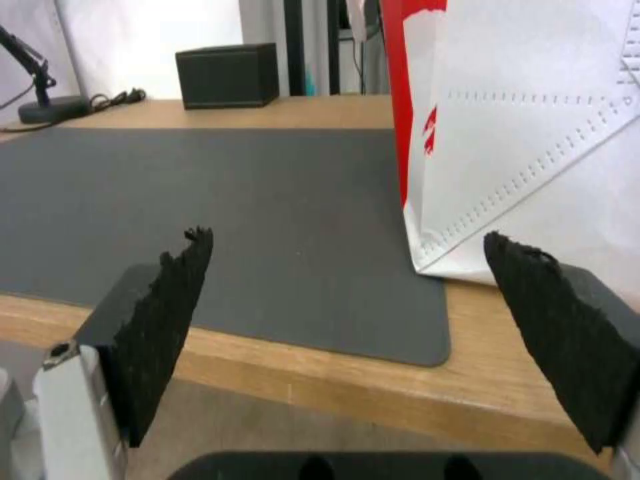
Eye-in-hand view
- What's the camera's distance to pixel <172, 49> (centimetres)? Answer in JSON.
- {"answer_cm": 85.9}
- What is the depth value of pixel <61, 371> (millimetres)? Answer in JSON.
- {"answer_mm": 65}
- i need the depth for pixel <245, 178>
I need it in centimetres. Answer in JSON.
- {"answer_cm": 41.9}
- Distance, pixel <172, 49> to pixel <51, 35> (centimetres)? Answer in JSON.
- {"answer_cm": 35.0}
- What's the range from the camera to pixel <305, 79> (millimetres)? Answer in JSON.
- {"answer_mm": 967}
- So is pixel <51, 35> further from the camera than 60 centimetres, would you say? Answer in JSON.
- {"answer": true}
